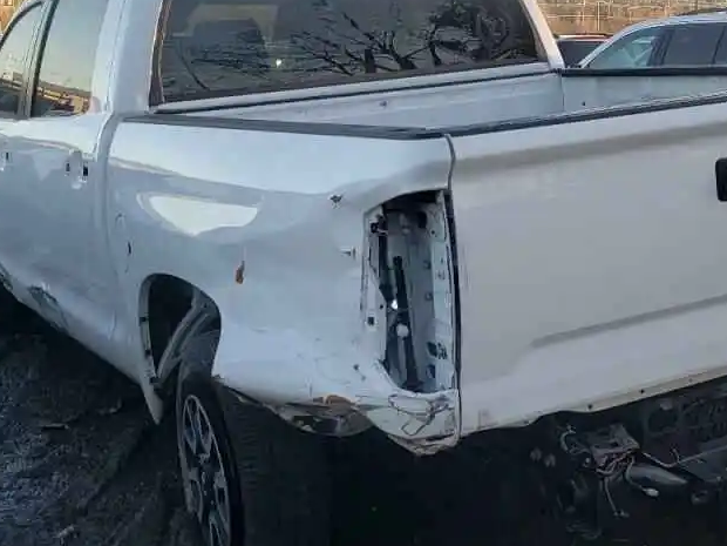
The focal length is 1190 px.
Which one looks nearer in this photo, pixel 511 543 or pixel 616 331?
pixel 616 331

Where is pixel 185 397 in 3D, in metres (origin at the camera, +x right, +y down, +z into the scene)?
(-0.60, 0.42, 4.14)

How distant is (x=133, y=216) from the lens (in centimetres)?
433

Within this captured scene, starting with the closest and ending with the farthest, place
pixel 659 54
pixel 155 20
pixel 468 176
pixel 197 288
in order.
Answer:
pixel 468 176 < pixel 197 288 < pixel 155 20 < pixel 659 54

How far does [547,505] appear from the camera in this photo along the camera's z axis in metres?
3.35

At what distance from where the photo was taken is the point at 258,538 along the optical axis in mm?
3855

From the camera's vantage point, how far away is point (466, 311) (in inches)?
113

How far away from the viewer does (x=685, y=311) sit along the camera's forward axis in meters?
3.23

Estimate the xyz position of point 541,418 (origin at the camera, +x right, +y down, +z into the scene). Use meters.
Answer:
(0.48, 0.39, 3.19)

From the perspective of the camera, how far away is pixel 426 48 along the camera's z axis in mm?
5339

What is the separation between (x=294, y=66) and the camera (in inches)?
199

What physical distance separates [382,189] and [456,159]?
192 mm

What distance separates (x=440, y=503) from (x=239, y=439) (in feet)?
3.92

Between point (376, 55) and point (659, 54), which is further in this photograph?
point (659, 54)

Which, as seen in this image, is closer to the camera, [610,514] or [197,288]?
[610,514]

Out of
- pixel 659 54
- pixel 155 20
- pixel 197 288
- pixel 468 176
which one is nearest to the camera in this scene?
pixel 468 176

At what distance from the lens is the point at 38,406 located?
6362 millimetres

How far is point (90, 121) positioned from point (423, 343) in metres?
2.35

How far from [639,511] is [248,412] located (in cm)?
166

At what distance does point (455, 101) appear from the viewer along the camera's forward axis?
521 centimetres

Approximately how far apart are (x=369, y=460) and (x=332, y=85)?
1.58 metres

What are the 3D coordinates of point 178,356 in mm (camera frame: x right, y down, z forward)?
(-630, 287, 4185)

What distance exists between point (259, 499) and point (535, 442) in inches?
38.8
